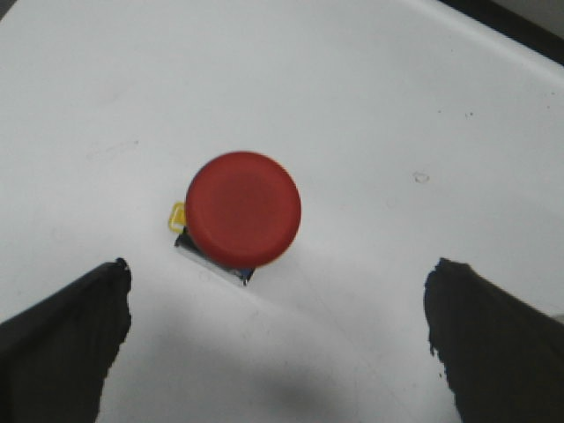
> For the surface at (48, 359) and the surface at (111, 165), whose distance to the camera is larger? Answer in a sentence.
Comparing the surface at (48, 359) with the surface at (111, 165), the object at greater depth is the surface at (111, 165).
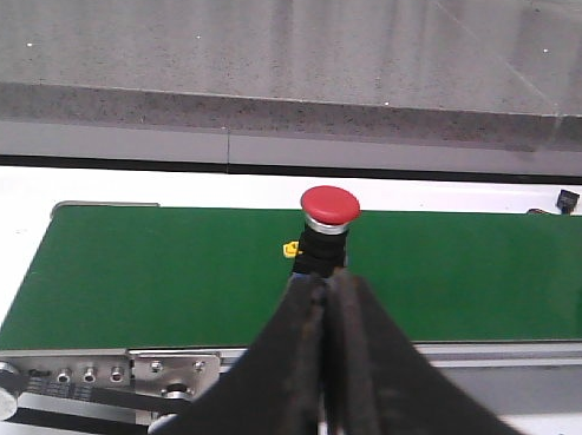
> For the surface at (579, 290) and the surface at (514, 179), whose distance to the camera is larger? Answer in a sentence.
Comparing the surface at (579, 290) with the surface at (514, 179), the object at greater depth is the surface at (514, 179).
